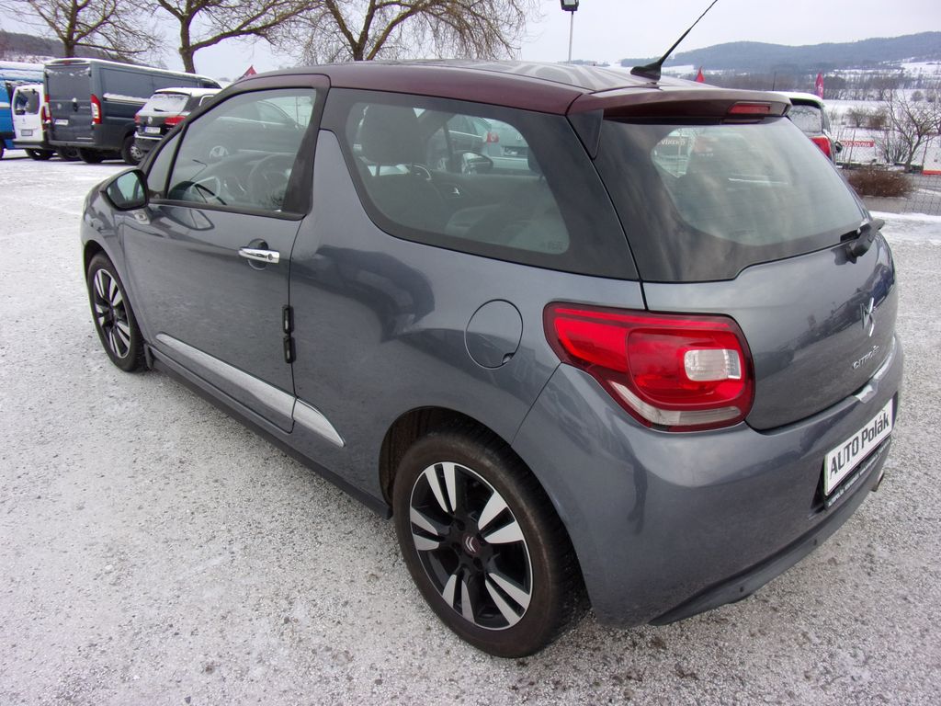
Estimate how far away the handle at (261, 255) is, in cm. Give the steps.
Edges: (238, 252), (280, 258)
Real size ~ 12.5 cm
Apparent size = sqrt((280 - 238)**2 + (258 - 252)**2) = 42 px
Focal length ~ 650 px
Depth = focal length * real size / apparent size = 650 * 12.5 / 42 = 193.5 cm
